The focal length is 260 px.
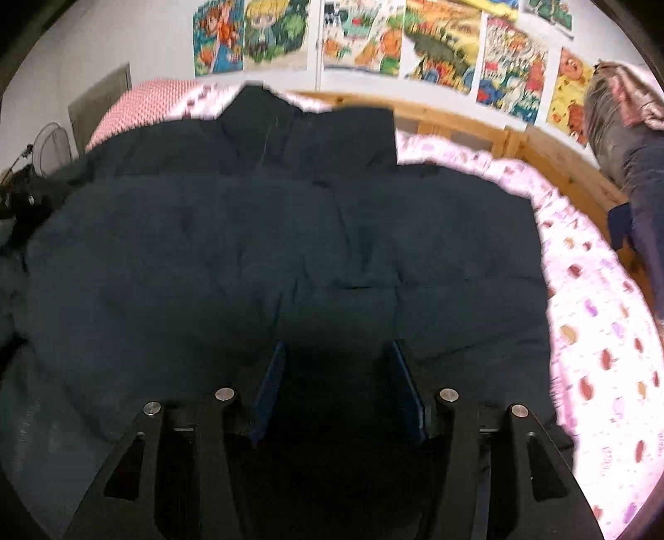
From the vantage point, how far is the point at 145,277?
0.419 ft

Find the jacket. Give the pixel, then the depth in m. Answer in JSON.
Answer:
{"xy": [270, 241], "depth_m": 0.154}

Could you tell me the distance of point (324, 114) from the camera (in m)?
0.273

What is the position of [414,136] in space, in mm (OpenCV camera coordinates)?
(131, -233, 355)

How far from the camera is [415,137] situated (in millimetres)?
354

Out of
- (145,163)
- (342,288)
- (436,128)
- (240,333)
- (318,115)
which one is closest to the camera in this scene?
(240,333)

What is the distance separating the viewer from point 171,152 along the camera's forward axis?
22.6 centimetres

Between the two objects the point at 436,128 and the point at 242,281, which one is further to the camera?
the point at 436,128

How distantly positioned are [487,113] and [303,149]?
0.807 metres

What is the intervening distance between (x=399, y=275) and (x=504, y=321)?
7.7cm

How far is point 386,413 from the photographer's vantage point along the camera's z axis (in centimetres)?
10.8

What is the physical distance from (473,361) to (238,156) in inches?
11.76

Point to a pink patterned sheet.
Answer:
(602, 332)

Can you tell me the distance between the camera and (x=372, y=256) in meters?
0.155

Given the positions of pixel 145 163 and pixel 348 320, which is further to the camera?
pixel 145 163

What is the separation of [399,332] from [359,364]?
0.093 feet

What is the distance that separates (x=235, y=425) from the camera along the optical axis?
0.064 m

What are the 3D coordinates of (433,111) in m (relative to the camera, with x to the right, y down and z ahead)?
(0.324, -0.547, 0.655)

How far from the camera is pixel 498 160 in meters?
0.343
